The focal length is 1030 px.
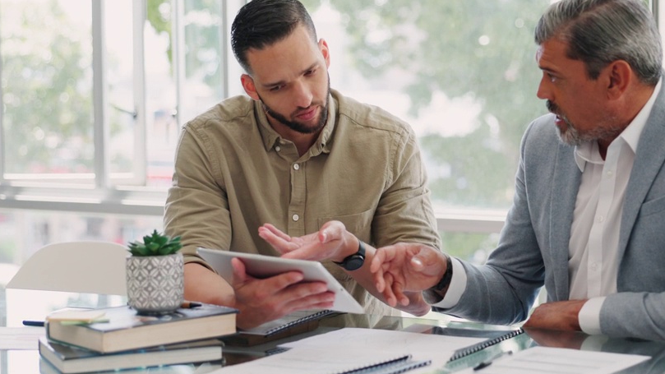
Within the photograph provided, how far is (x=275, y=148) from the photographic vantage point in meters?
2.45

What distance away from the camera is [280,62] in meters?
2.31

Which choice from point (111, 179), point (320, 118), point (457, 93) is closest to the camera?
point (320, 118)

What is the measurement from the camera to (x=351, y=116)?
250cm

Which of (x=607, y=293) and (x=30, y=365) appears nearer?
(x=30, y=365)

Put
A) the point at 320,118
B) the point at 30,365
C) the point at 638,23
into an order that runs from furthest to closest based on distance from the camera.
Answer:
the point at 320,118 > the point at 638,23 > the point at 30,365

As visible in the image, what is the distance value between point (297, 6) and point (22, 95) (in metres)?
2.80

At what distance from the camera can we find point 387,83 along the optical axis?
3831 mm

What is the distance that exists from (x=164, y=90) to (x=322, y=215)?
84.2 inches

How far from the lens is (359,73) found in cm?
390

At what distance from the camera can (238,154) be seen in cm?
245

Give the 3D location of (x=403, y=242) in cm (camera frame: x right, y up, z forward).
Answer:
(16, -12, 233)

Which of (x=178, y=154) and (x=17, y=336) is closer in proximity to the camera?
(x=17, y=336)

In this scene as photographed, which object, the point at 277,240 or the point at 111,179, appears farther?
the point at 111,179

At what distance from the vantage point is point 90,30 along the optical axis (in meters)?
4.58

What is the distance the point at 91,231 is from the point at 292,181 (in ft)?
8.16

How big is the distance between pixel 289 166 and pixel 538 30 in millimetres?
704

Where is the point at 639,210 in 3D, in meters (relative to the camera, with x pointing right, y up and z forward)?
(0.58, -0.05, 1.93)

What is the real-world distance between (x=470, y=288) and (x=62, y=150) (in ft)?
10.2

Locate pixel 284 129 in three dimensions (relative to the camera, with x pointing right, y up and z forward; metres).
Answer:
(-0.11, 0.13, 2.42)

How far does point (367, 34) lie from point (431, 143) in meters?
0.49

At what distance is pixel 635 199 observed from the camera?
1927 mm

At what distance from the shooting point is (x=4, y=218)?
4.99 metres
